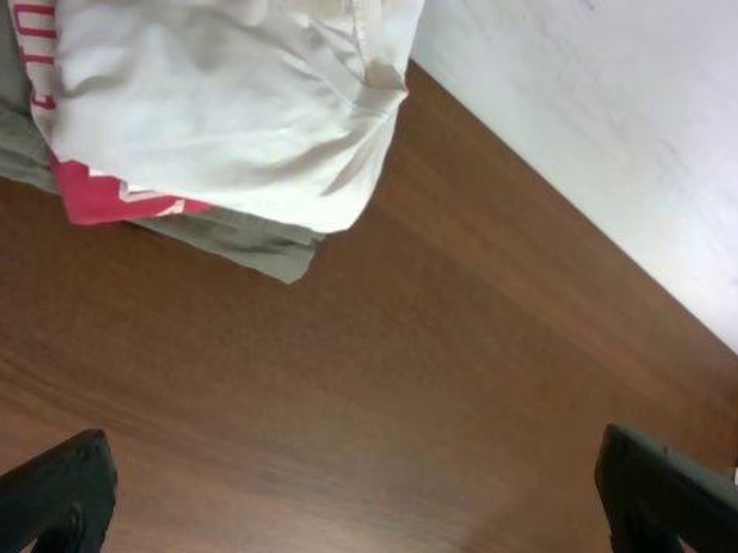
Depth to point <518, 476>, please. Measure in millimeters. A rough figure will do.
547 mm

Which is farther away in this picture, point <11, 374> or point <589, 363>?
point <589, 363>

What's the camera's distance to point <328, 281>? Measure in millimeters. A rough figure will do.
447 mm

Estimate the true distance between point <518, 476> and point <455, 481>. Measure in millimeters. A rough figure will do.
86 mm

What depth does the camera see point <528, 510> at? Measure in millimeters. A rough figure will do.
553 mm

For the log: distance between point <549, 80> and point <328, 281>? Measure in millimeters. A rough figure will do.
265 mm

